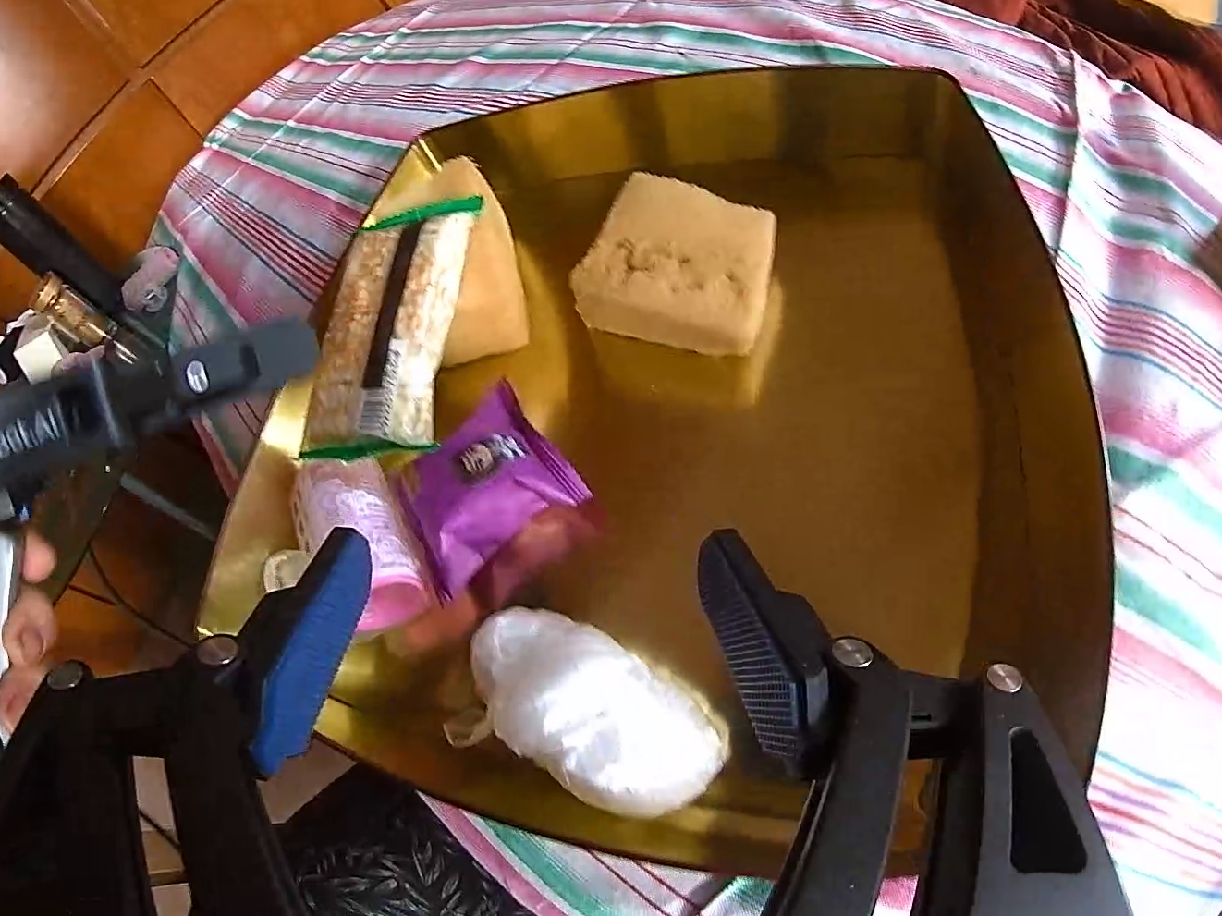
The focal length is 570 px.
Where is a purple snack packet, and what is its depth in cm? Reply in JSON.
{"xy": [470, 494], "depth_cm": 17.5}
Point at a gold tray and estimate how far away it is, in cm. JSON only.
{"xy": [902, 448], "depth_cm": 16.1}
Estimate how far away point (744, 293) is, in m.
0.186
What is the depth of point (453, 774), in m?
0.132
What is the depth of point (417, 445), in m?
0.192
